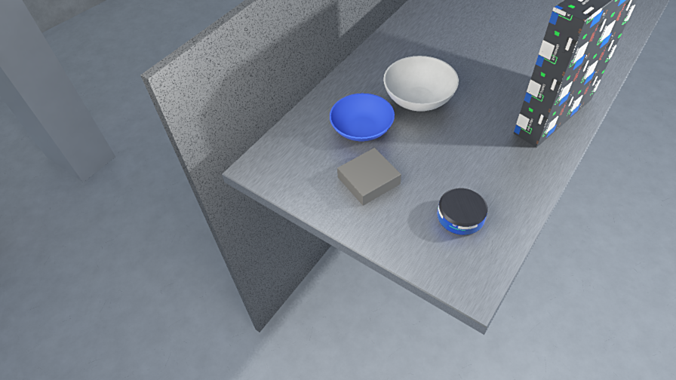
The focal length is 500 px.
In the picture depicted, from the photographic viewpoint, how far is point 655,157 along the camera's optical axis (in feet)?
7.16

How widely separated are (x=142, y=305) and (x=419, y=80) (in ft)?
4.43

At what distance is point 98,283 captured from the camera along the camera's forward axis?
194.1cm

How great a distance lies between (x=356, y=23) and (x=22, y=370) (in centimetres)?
161.4

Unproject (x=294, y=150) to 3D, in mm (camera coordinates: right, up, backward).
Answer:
(-89, 82, -1038)

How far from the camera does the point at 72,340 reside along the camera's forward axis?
5.915 feet

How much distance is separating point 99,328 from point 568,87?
1.71 metres

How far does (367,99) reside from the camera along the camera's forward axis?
1.08 meters

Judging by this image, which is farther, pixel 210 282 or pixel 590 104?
pixel 210 282

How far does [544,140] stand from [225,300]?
129.6 cm

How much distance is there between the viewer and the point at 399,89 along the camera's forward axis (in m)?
1.12

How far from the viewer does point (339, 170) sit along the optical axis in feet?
3.15

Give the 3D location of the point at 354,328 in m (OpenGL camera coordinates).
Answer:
(0.057, -0.488, -1.778)

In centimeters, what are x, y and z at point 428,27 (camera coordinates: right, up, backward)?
(22.8, 41.1, -127.4)

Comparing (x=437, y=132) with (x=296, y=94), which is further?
(x=296, y=94)

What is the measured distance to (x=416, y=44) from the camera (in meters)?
1.23

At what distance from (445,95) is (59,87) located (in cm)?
159.0

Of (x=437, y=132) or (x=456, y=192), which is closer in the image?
(x=456, y=192)

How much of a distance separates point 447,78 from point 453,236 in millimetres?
394

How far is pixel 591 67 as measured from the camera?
0.95 m

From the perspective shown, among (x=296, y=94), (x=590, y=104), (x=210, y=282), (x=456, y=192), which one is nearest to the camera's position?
(x=456, y=192)

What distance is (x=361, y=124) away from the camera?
107.0cm

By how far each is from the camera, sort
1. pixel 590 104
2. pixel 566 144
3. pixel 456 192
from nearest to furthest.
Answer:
pixel 456 192
pixel 566 144
pixel 590 104
